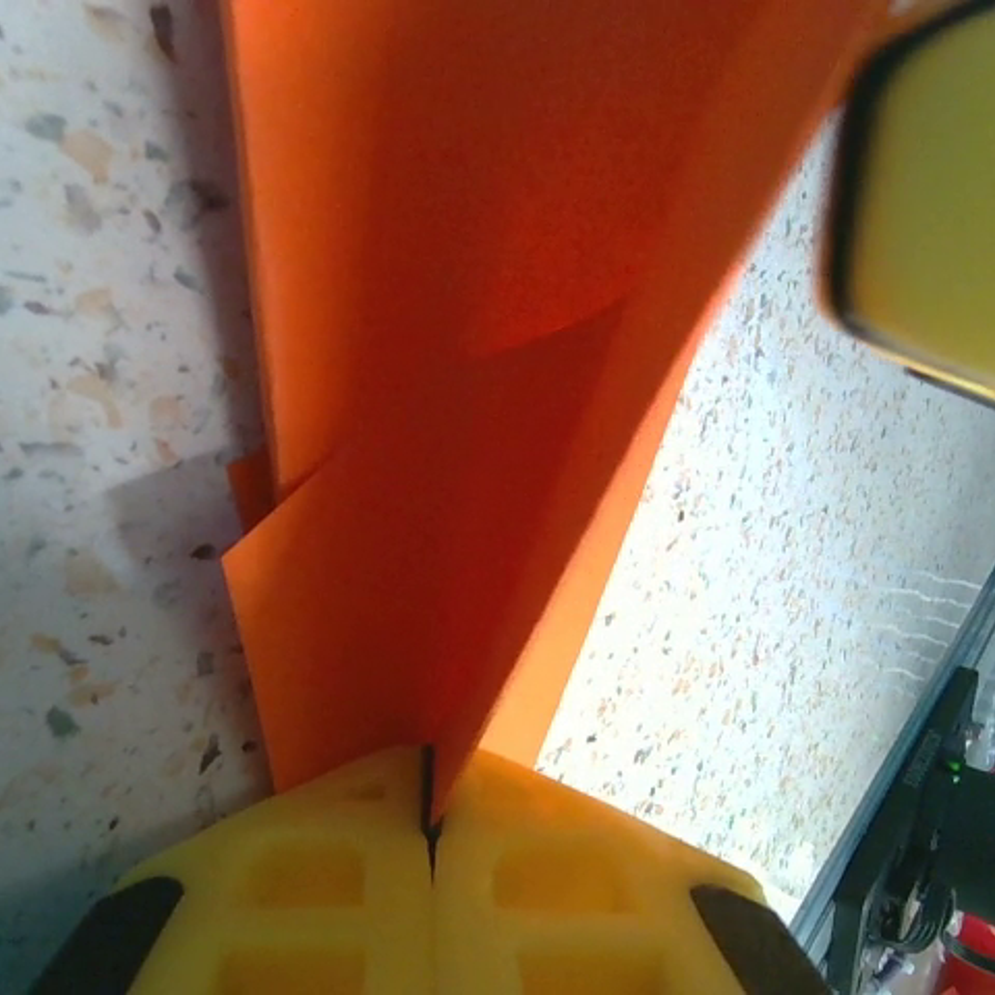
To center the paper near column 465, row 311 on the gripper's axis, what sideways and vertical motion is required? To center the paper near column 465, row 311 on the tool axis, the gripper moves 0.3 cm to the right and 5.3 cm up.
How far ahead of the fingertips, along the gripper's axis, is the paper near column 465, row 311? Moving straight along its axis, the tool tip reaches the level of the paper near column 465, row 311 after 1.1 cm.
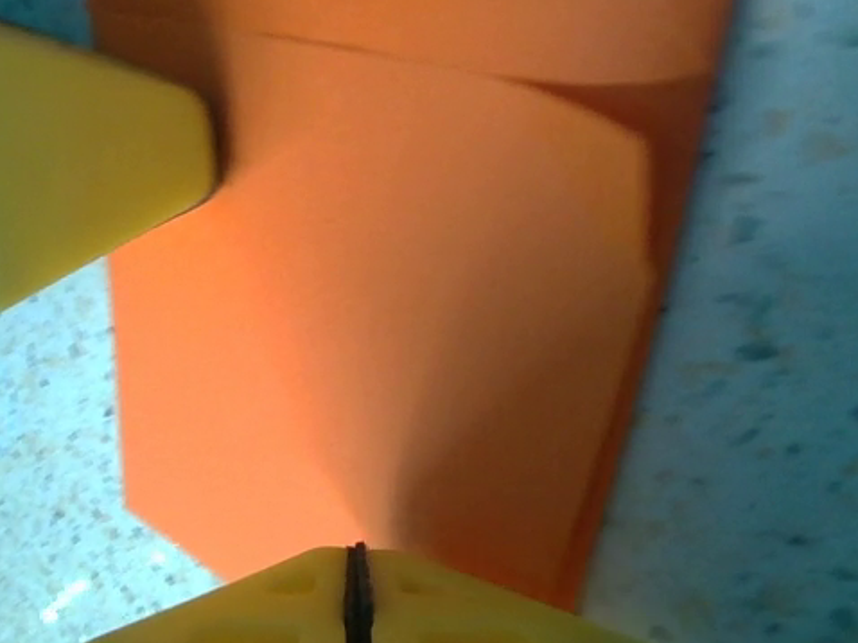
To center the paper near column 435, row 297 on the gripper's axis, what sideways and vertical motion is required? To center the paper near column 435, row 297 on the tool axis, the gripper moves 0.9 cm to the right and 3.7 cm up.
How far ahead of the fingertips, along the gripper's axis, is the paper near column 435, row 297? Moving straight along its axis, the tool tip reaches the level of the paper near column 435, row 297 after 1.1 cm.
